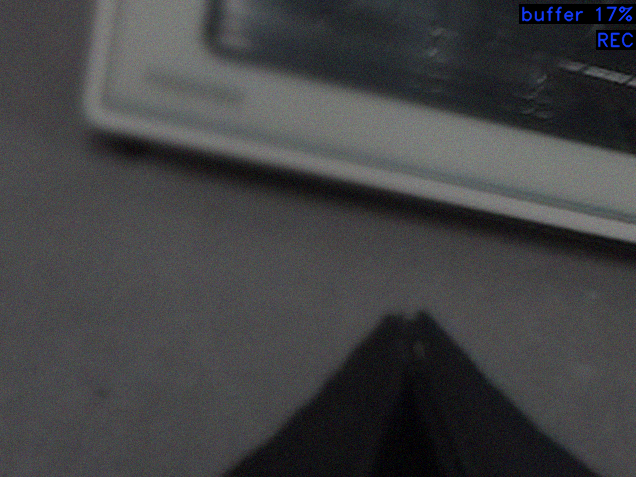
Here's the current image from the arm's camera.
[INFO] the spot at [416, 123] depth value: 422 mm
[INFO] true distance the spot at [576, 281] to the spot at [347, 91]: 148 mm
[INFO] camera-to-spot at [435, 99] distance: 418 mm
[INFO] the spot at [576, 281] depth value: 462 mm
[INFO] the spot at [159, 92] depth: 414 mm
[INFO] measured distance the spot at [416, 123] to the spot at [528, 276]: 96 mm
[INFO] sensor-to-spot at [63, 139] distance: 454 mm
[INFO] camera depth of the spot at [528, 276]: 456 mm
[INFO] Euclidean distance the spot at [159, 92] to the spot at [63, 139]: 66 mm
